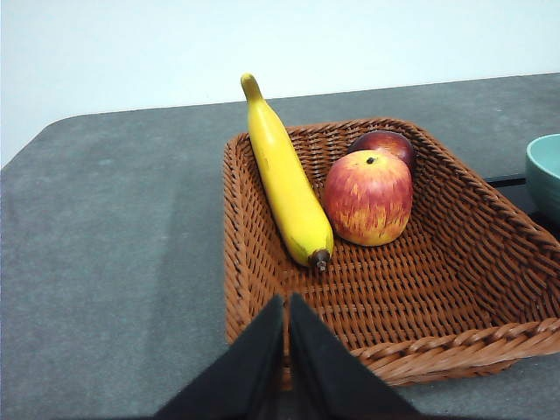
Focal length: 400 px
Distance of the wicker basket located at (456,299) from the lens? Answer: The depth is 10.8 in.
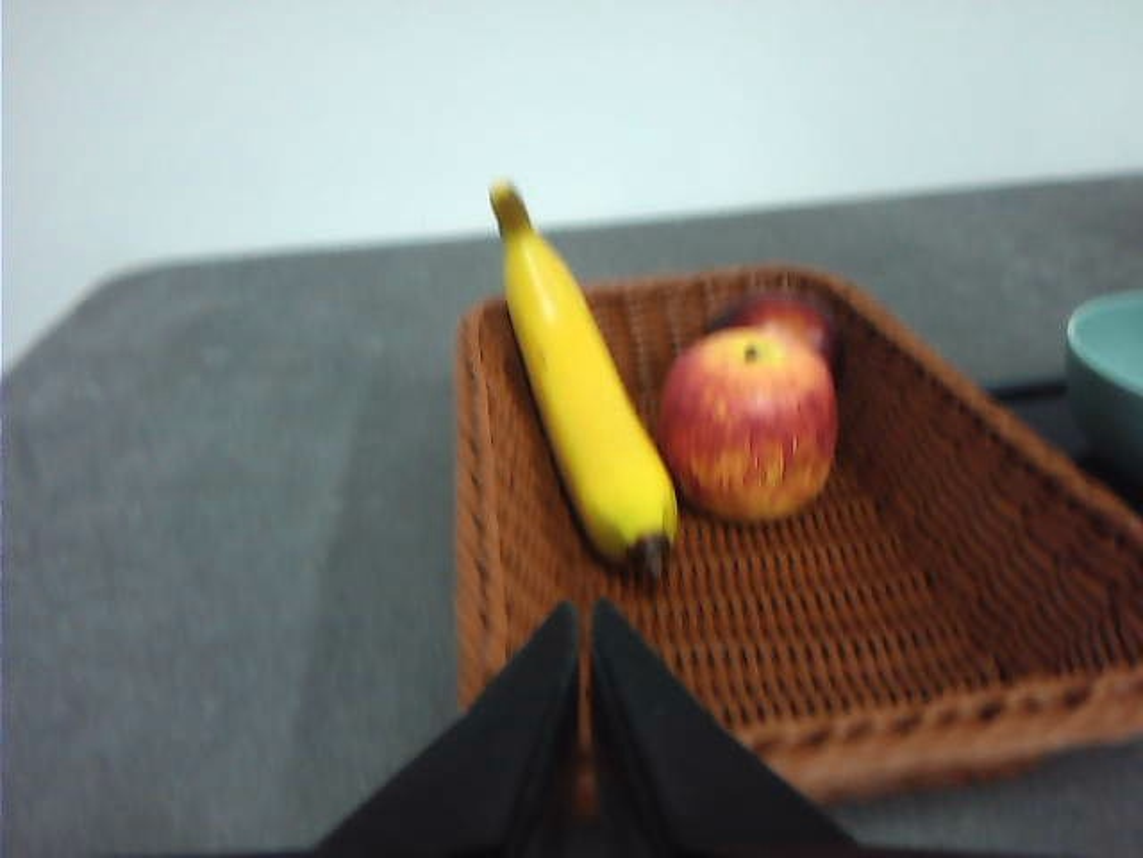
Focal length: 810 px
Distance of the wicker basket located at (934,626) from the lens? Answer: The depth is 11.0 in.
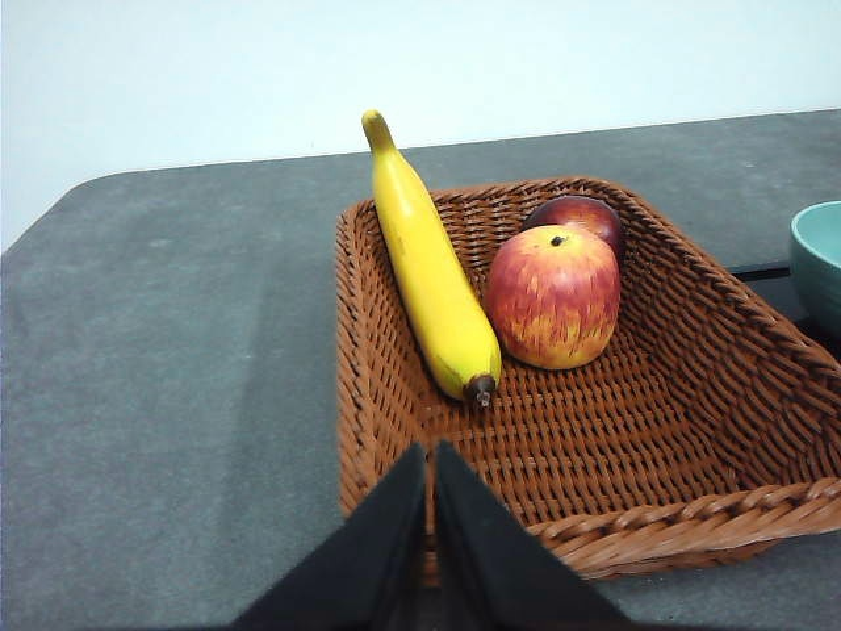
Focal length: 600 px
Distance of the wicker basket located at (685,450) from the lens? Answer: The depth is 10.8 in.
